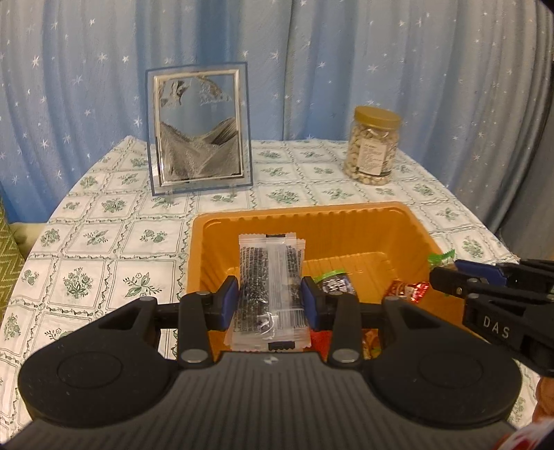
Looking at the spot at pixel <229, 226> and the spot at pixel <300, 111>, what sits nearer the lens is the spot at pixel <229, 226>.
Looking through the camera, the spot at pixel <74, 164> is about 24.8 in away.
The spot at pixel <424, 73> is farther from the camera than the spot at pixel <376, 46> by 4.0 in.
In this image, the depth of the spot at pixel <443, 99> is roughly 27.3 in.
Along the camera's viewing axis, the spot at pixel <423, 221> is 15.5 in out.
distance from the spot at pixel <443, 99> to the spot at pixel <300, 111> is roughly 21.7 in
